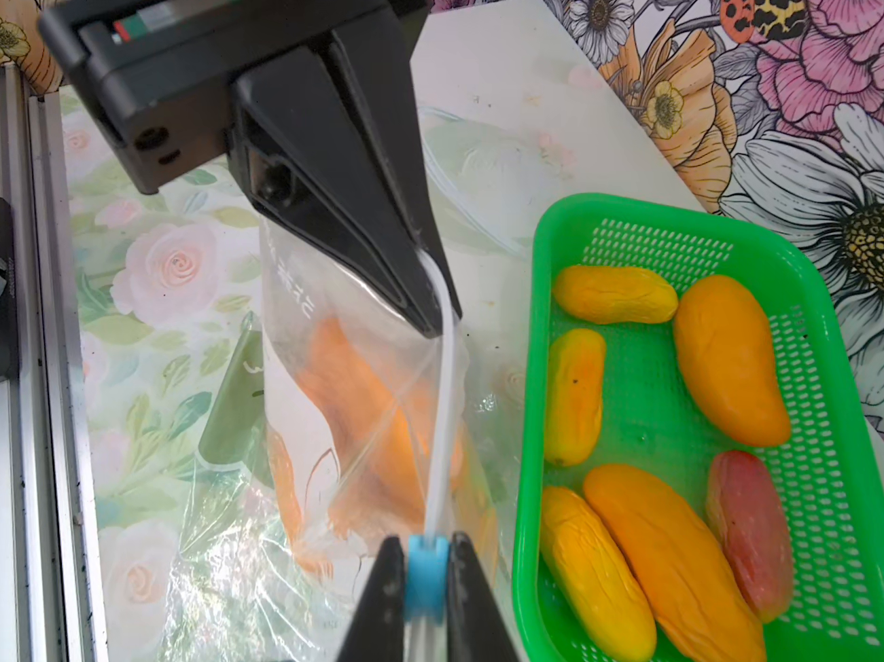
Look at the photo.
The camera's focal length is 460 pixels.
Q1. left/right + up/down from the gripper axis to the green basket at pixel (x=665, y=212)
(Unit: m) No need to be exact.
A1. 0.23m to the right, then 0.04m down

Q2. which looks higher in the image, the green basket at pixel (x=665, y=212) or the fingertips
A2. the green basket at pixel (x=665, y=212)

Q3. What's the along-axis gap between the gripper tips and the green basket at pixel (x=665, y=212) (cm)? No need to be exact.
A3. 36cm

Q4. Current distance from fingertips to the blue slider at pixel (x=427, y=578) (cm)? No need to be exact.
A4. 1cm

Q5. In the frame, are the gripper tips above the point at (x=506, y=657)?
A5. yes

